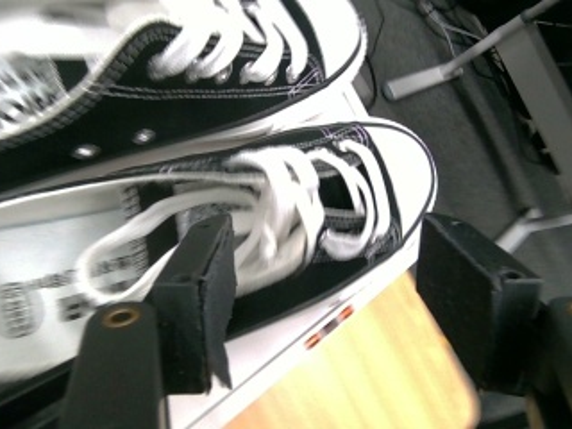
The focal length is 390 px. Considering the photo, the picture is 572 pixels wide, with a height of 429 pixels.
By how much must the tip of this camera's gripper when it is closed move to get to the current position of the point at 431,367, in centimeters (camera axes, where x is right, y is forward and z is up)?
(16.1, 34.1, -17.4)

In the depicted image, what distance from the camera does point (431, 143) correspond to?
153.1cm

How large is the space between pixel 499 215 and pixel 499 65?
2.305ft

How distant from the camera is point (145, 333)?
6.3cm

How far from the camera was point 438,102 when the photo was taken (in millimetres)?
1608

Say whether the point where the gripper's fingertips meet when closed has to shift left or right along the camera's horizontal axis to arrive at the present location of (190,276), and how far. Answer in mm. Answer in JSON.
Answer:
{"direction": "left", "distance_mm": 29}

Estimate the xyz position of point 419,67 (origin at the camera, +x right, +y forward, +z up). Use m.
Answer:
(0.558, 1.608, 0.617)

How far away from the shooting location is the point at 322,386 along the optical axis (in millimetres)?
387

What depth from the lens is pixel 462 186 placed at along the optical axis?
155.3 cm

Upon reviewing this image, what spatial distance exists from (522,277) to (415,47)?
1.792m

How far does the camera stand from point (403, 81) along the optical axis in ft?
4.949

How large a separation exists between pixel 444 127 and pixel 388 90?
309mm

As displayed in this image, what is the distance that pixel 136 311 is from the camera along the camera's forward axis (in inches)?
2.66

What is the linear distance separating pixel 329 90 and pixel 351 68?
1.8 cm

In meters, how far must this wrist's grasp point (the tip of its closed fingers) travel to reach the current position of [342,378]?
0.333

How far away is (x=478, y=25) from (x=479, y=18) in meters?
0.052

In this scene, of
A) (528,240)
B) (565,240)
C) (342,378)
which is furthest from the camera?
(565,240)

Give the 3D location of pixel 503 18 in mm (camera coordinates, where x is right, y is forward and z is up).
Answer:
(882, 1546, 795)

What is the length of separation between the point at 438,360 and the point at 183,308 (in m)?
0.466

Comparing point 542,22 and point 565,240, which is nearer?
point 542,22

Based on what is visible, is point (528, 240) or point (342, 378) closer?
point (342, 378)

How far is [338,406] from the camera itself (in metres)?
0.390

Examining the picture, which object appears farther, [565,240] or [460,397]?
[565,240]

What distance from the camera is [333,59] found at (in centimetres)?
20.9

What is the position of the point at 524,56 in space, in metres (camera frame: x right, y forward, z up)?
(0.830, 1.323, 0.551)

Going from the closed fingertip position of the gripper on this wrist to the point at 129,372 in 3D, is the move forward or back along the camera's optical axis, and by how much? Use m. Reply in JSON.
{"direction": "back", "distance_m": 0.057}

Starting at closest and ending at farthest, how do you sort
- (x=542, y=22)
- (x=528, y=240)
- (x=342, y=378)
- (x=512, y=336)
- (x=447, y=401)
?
(x=512, y=336) → (x=342, y=378) → (x=447, y=401) → (x=542, y=22) → (x=528, y=240)
